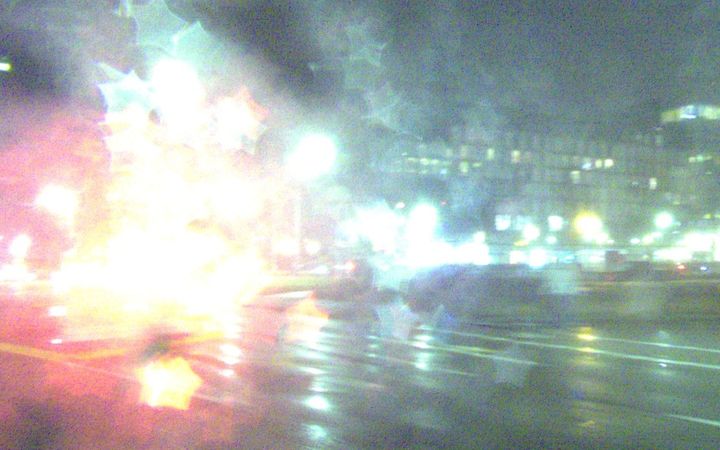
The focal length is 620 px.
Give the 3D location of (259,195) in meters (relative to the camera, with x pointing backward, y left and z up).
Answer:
(-30.63, 4.80, 1.38)

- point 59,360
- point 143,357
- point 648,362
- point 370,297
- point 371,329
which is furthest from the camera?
point 370,297

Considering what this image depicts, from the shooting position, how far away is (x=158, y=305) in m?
11.7

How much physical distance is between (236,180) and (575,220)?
4934cm

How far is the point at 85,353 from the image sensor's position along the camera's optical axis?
10.1m

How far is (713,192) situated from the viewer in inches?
2448

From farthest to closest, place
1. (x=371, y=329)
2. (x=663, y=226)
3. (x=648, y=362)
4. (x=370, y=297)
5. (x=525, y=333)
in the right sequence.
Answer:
(x=663, y=226) → (x=370, y=297) → (x=371, y=329) → (x=525, y=333) → (x=648, y=362)

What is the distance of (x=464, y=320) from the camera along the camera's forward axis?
1577 cm

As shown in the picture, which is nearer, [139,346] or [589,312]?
[139,346]

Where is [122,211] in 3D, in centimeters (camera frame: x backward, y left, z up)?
(-1707, 618, 32)

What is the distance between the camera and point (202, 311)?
1378 cm

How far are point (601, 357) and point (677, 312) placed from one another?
825 centimetres

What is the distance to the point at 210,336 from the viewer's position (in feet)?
39.4

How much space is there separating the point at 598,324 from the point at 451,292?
4295 millimetres

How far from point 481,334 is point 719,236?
6271 cm

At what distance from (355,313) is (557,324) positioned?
18.3 ft

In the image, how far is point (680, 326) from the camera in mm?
15964

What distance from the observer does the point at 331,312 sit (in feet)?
58.4

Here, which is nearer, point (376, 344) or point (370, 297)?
point (376, 344)

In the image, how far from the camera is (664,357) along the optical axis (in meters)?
9.42

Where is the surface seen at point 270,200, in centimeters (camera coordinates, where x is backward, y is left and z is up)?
(-3065, 426, 111)

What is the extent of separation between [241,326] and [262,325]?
4.91 ft

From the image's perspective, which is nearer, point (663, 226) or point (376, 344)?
point (376, 344)
